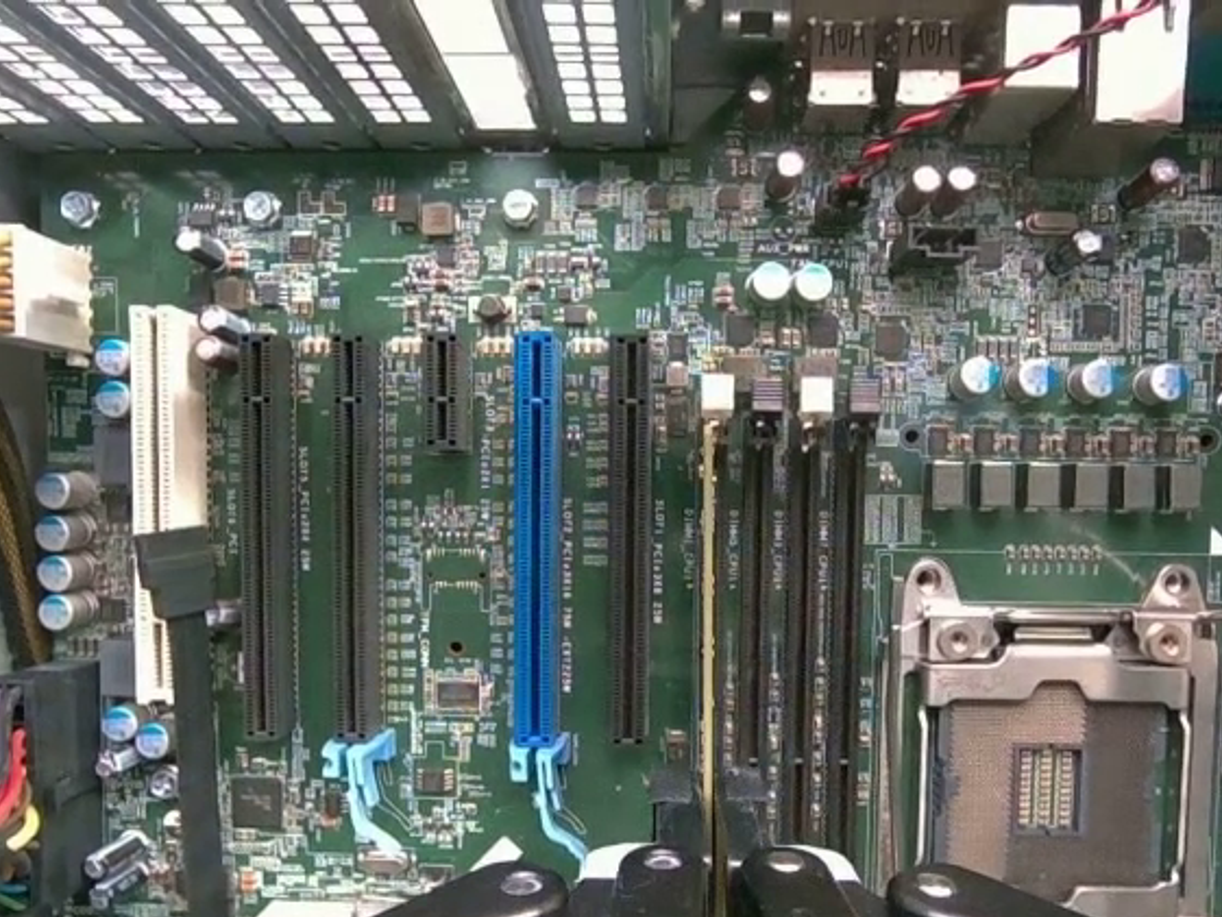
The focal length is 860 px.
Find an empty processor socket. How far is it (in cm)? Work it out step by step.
Location: (1046, 763)
Edge pixels: (897, 739), (1217, 749)
Apparent size = sqrt((1217 - 897)^2 + (749 - 739)^2) = 320 px
Real size ≈ 7.3 cm
Depth = focal length * real size / apparent size = 860 * 7.3 / 320 = 19.6 cm
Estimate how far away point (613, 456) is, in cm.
18.7
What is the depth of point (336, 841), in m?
0.20
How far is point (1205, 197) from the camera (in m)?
0.19
